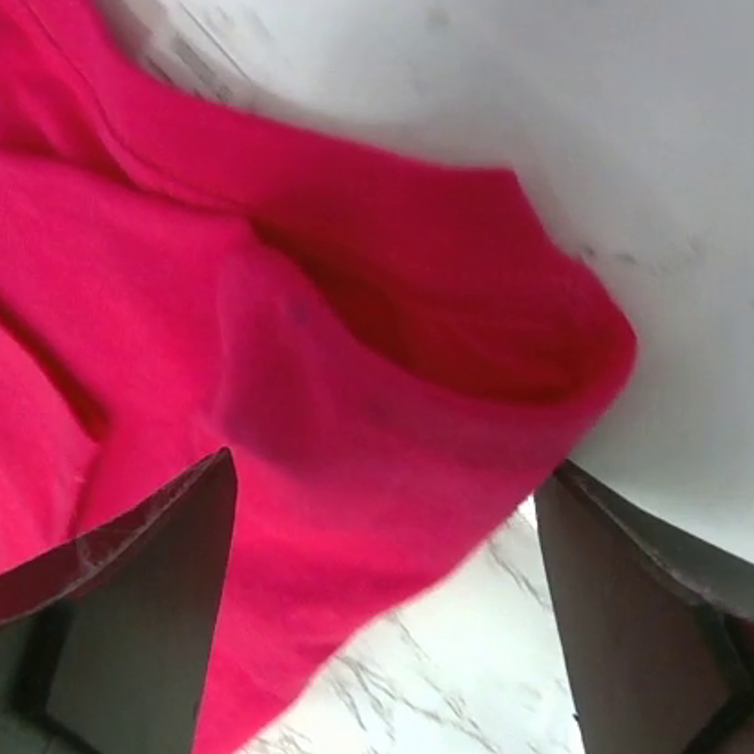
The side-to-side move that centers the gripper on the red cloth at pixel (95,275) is 0.073 m to the left.
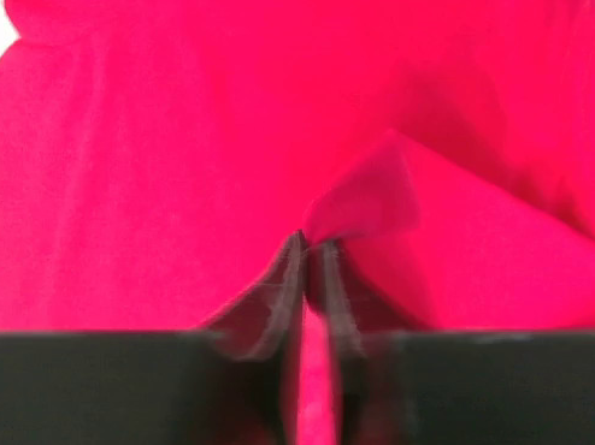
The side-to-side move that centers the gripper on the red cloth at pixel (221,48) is 0.046 m to the left.
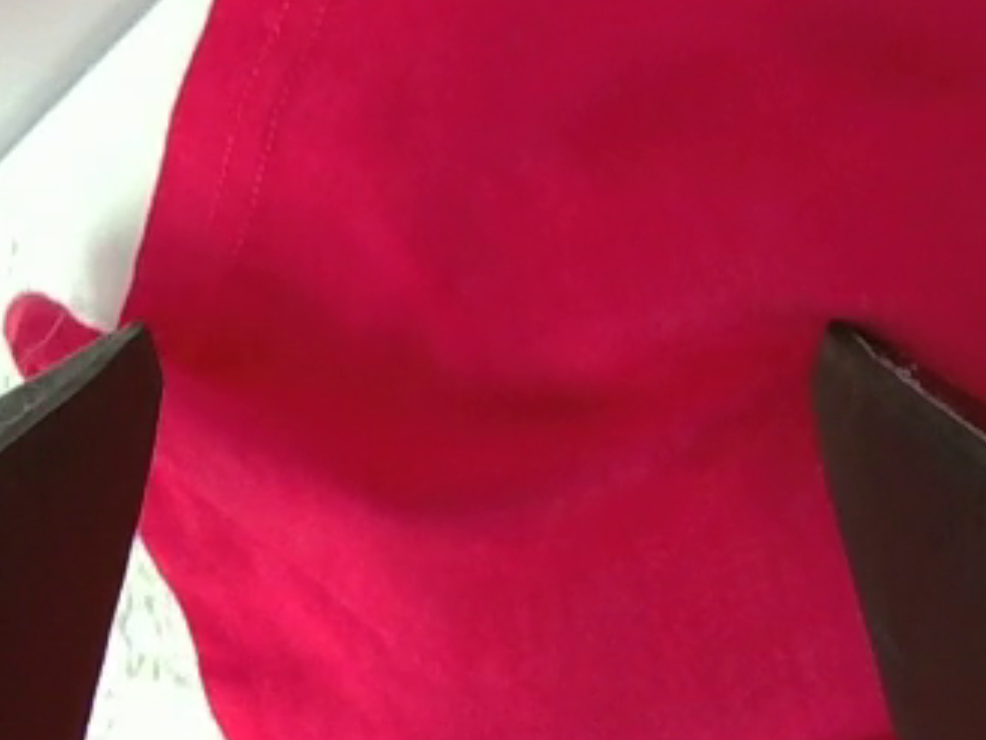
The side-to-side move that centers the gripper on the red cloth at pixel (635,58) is 0.021 m to the right.
